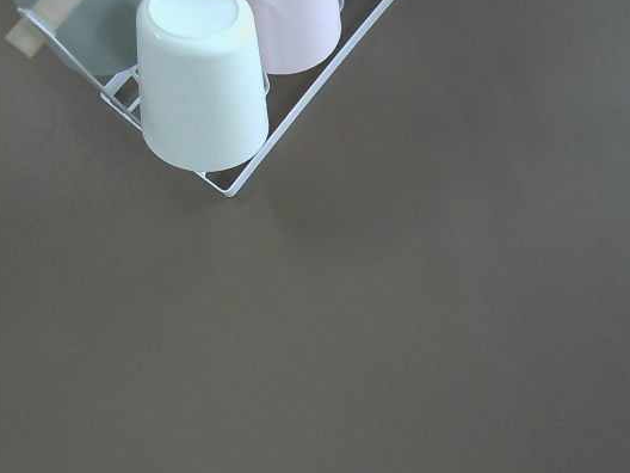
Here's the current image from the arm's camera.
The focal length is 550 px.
Prompt: Depth estimate for pixel (532,4), please. In centimetres, please. Digits only.
Response: 43.3

Prompt: Give me the depth of pixel (161,47). In centimetres, please. Digits only.
Response: 27.7

Prompt: Estimate depth: pixel (570,432). In centimetres, please. Digits only.
Response: 37.7

Prompt: Do you think pixel (13,103) or pixel (218,131) is closer to the camera?
Response: pixel (218,131)

Prompt: From this vantage point, how far off is pixel (539,448)? In centimetres, please. Digits only.
Response: 37.7

Prompt: Distance from camera to pixel (54,437): does it exceed 50 cm? Return a boolean.
Response: false

Prompt: Could you tell me how far apart pixel (539,448) and pixel (570,432) really are? In centimetres, please. Digits only.
Response: 2.4

